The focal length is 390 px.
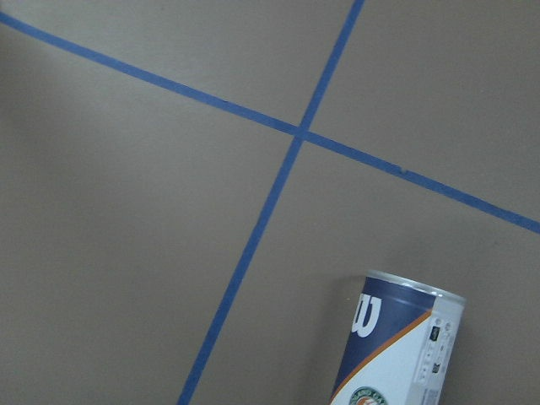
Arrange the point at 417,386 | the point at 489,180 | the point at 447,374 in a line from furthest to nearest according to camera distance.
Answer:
the point at 489,180, the point at 447,374, the point at 417,386

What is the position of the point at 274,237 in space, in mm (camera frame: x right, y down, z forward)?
(4, 31, 362)

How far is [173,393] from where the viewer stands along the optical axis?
34.3cm

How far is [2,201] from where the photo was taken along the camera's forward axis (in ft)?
1.237

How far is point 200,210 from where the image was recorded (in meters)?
0.369

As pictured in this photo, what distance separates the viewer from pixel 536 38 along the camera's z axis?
0.386 metres

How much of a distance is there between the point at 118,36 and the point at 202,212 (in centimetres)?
20.4

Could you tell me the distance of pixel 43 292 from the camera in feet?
1.187

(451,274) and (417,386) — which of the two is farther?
(451,274)

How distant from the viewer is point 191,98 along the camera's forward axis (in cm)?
38.8

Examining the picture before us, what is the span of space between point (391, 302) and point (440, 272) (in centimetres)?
9.2

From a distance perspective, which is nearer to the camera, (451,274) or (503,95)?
(451,274)

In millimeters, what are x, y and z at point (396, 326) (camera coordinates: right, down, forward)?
(91, 87, 280)

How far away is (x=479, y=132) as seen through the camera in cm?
37.2

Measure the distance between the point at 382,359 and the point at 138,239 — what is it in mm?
234

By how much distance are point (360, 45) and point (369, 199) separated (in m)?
0.156

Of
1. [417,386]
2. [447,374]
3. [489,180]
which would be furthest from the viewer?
[489,180]

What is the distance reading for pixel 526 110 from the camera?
0.374 meters

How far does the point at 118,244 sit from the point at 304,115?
0.215 meters

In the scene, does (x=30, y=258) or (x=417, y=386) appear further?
(x=30, y=258)

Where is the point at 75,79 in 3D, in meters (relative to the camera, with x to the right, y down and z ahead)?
(-0.197, -0.126, 0.395)

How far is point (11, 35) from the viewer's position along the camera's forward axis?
15.93 inches

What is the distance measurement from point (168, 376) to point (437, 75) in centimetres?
37.9
